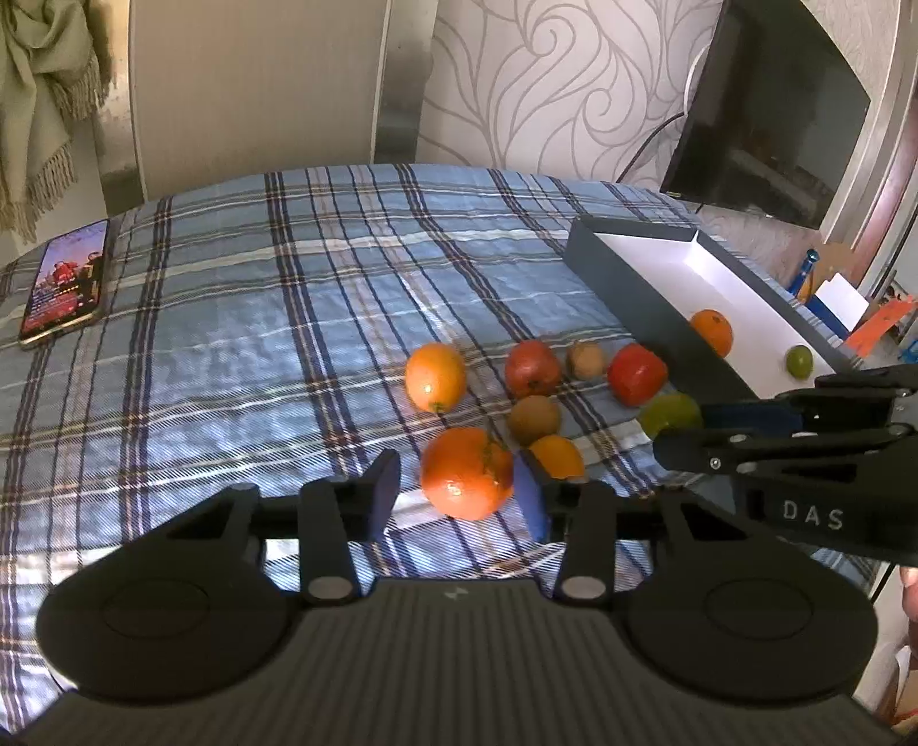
- what depth is the pale kiwi seen at column 586, row 360 at
1) 2 inches 2) 9 inches 3) 4 inches 4) 1 inch
- 2) 9 inches
- Do you know how wide the pale kiwi seen at column 586, row 360 is?
1) 1 inch 2) 2 inches
- 1) 1 inch
- What distance is the small orange seen at column 557, row 457 from the camera at?
1) 7 inches 2) 3 inches
- 1) 7 inches
- Work out which of the blue plaid cloth seen at column 230, row 322 and the green fruit seen at column 669, row 412 is closer to the camera.
1) the green fruit 2) the blue plaid cloth
- 1) the green fruit
- In the actual world, the blue plaid cloth seen at column 230, row 322 is how far from the red apple seen at column 532, row 369, in inches? Round it.
- 7 inches
